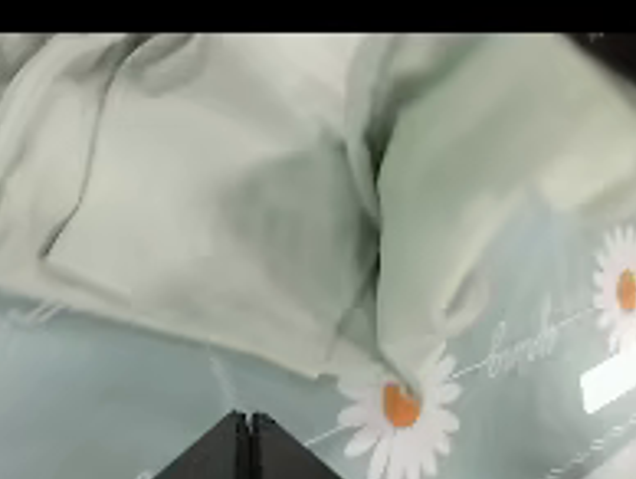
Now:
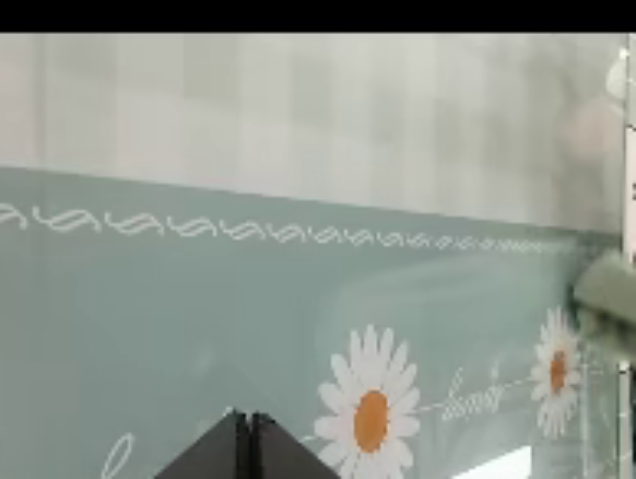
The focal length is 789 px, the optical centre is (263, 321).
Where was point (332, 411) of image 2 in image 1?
[356, 401]
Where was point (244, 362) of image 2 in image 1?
[251, 383]
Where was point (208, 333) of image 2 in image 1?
[208, 368]
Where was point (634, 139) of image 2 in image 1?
out of view
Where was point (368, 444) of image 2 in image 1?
[403, 421]
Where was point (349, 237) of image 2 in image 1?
hidden
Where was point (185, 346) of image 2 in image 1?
[186, 386]
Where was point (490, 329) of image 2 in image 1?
[532, 274]
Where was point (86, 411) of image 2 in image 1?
[101, 467]
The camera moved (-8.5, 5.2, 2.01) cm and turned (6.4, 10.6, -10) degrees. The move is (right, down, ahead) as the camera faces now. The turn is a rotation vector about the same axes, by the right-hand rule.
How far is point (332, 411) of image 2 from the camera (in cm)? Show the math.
Same point in image 1: (356, 401)
Lens distortion: small
Corrected for the turn = (356, 401) rotated by (-6.4, -10.6, 10) degrees = (187, 493)
Shift in x = 187 - 332 = -145 px
Pixels from centre = 187 - 263 = -76 px
Depth = (focal length · move right - pixels from centre · move ahead) / shift = (789 · (-8.5) - (-76) · 2.01) / (-145) = (-6706.5 - (-152.76)) / (-145) = -6553.74 / (-145) = 45.2 cm
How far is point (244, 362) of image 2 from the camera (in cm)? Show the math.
Same point in image 1: (251, 383)
Lens distortion: small
Corrected for the turn = (251, 383) rotated by (-6.4, -10.6, 10) degrees = (83, 459)
Shift in x = 83 - 244 = -161 px
Pixels from centre = 83 - 263 = -180 px
Depth = (focal length · move right - pixels from centre · move ahead) / shift = (789 · (-8.5) - (-180) · 2.01) / (-161) = (-6706.5 - (-361.8)) / (-161) = -6344.7 / (-161) = 39.4 cm
